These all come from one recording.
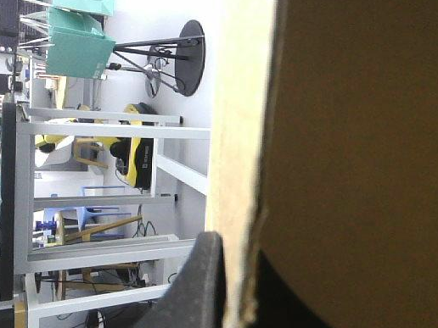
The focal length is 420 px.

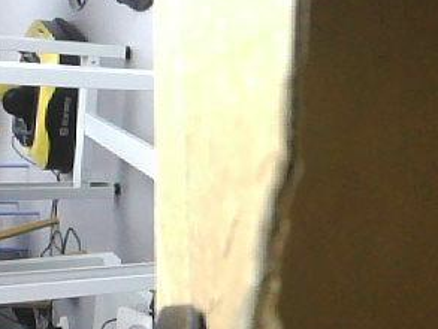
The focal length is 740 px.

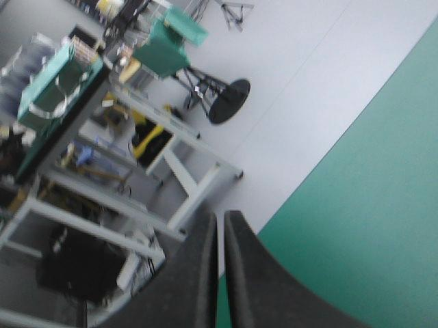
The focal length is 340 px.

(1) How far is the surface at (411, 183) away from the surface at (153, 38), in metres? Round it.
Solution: 2.2 m
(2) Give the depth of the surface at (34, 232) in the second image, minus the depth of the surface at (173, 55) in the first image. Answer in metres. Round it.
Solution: 0.9 m
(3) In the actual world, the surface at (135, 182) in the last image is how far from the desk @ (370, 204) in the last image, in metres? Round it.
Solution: 3.0 m
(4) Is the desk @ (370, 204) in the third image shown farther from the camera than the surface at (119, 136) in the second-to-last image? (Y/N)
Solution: N
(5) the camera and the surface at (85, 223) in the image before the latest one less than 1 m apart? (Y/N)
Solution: N
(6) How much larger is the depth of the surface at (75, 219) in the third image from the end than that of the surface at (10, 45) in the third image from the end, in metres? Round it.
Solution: 1.3 m
